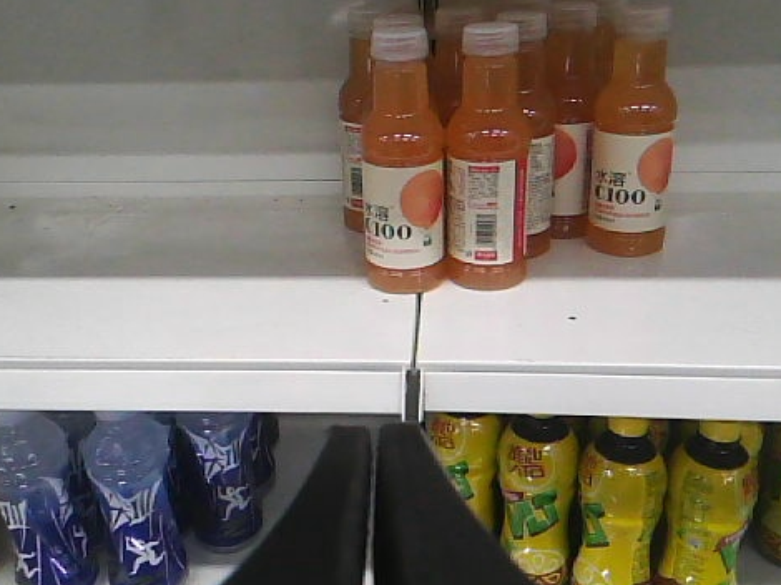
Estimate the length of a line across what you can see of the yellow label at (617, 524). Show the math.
Actual size ≈ 5.3 cm
Opposite edges: (584, 520), (653, 529)
Size in the image = sqrt((653 - 584)^2 + (529 - 520)^2) = 70 px
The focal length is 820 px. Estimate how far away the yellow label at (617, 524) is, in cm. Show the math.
Depth = focal length * actual size / size in the image = 820 * 5.3 / 70 = 62.1 cm
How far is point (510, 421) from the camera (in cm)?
69.2
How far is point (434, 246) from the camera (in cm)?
63.5
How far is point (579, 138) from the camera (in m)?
0.686
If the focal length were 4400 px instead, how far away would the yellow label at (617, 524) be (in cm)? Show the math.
Depth = focal length * actual size / size in the image = 4400 * 5.3 / 70 = 333.1 cm
